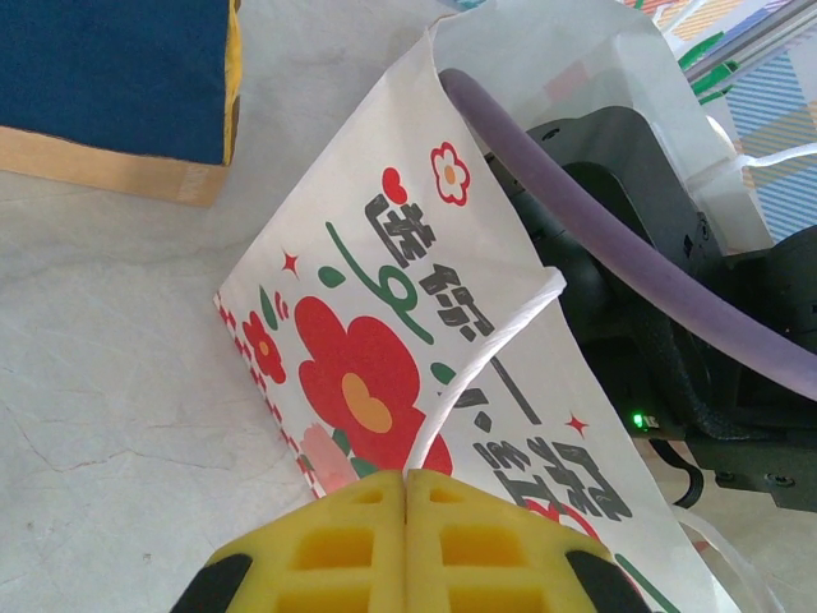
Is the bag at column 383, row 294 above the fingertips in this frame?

Yes

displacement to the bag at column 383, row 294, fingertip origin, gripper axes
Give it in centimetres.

Left 1 cm, up 0 cm and forward 8 cm

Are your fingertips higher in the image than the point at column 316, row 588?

Yes

